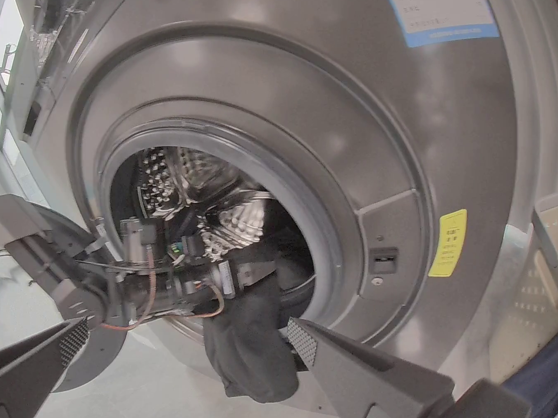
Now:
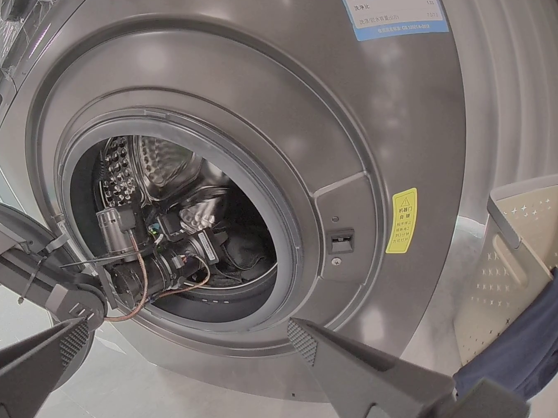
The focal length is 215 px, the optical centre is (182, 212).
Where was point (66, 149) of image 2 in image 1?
[105, 157]
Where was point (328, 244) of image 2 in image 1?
[370, 263]
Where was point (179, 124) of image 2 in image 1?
[218, 136]
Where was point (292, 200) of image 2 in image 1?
[335, 216]
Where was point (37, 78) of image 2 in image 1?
[74, 88]
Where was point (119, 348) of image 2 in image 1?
[152, 345]
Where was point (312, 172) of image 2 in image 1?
[357, 188]
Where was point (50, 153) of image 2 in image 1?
[90, 160]
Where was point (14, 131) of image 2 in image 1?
[54, 138]
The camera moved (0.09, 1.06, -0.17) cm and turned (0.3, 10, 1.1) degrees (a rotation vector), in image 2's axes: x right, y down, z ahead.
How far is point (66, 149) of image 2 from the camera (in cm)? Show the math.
Same point in image 1: (105, 157)
Lens distortion: too large to triangulate
Depth ≈ 22.6 cm
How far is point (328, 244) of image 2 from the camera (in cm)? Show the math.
Same point in image 1: (370, 263)
Lens distortion: too large to triangulate
Depth ≈ 15.3 cm
